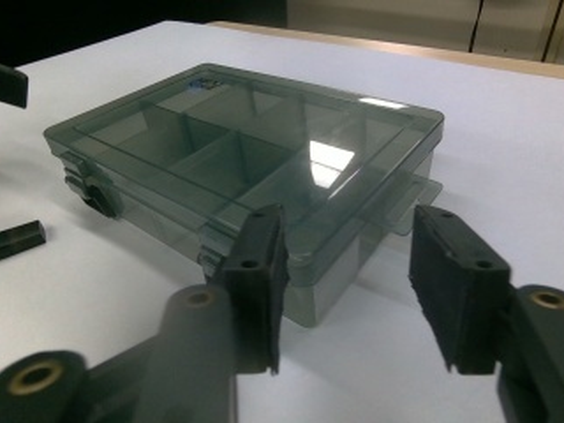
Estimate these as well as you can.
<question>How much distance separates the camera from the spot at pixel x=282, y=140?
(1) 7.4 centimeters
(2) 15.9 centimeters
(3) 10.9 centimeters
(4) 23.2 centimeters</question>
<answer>4</answer>
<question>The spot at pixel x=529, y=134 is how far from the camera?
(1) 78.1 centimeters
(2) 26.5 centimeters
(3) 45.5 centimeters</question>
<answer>2</answer>
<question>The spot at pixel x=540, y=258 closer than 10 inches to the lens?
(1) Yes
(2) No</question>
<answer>1</answer>
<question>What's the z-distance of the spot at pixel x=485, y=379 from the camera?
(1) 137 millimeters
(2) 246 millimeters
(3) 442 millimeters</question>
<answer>1</answer>
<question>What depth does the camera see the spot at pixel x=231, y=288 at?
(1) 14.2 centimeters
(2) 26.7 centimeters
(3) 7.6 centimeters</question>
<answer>3</answer>
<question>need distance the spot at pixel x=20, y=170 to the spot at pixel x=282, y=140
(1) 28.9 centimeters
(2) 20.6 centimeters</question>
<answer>2</answer>
